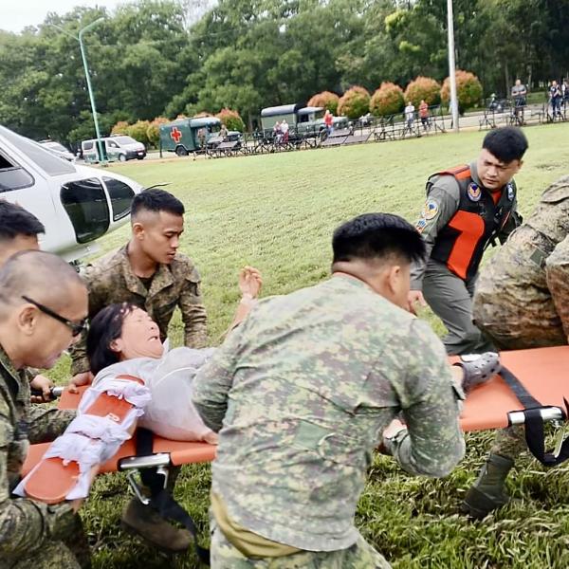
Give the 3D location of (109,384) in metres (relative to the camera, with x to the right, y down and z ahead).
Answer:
(-0.59, 0.33, 2.19)

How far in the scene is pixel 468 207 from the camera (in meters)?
3.42

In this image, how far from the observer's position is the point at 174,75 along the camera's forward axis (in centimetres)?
5128

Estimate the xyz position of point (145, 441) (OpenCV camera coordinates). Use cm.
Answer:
(-48, 54, 227)

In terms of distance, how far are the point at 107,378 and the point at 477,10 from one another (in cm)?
3922

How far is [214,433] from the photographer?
7.09ft

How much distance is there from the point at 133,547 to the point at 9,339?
139cm

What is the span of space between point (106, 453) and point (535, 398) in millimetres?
1474

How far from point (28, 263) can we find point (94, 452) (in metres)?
0.60

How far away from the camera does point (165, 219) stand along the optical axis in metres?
3.11

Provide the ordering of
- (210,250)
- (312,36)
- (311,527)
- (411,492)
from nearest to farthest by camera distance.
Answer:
(311,527) < (411,492) < (210,250) < (312,36)

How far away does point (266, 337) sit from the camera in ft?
4.87

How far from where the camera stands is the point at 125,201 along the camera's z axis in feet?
19.4

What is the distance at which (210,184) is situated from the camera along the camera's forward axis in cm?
1634

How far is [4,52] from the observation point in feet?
179

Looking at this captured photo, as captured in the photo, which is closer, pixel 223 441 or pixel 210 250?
pixel 223 441

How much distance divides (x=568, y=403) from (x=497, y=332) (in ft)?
2.54

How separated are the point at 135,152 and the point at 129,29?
27986 millimetres

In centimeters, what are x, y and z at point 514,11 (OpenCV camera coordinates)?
(1304, -1546, 3716)

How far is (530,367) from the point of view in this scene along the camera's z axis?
261 centimetres

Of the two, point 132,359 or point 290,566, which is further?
point 132,359

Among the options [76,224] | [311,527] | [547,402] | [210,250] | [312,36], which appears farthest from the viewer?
[312,36]

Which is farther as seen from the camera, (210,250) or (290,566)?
(210,250)
